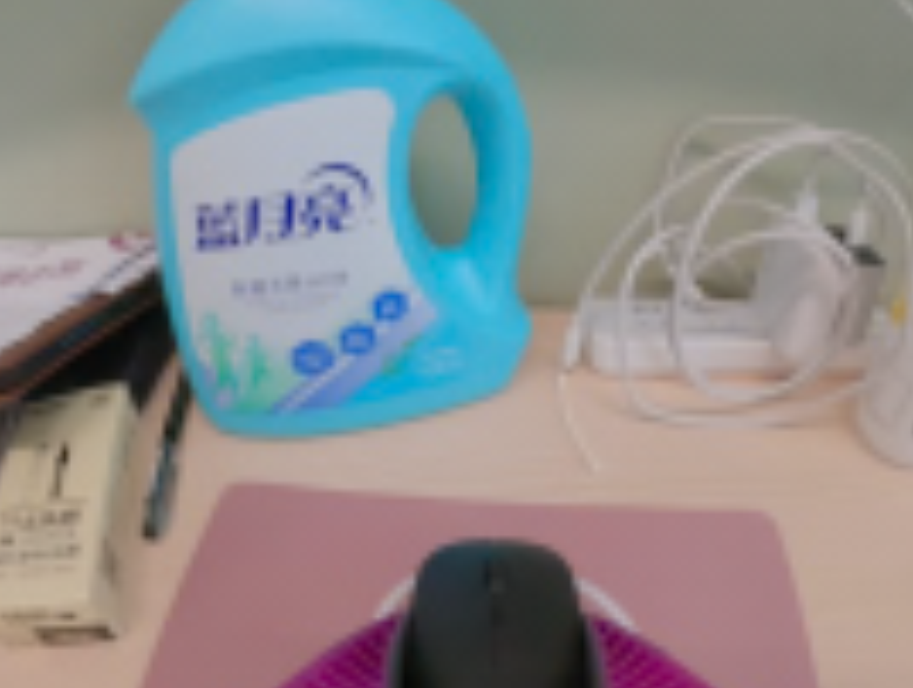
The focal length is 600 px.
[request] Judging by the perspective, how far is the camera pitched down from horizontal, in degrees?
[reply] approx. 35°
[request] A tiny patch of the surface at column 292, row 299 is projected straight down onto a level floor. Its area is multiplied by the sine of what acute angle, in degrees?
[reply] approx. 2°
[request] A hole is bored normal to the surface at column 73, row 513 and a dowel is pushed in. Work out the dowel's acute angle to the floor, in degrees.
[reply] approx. 88°
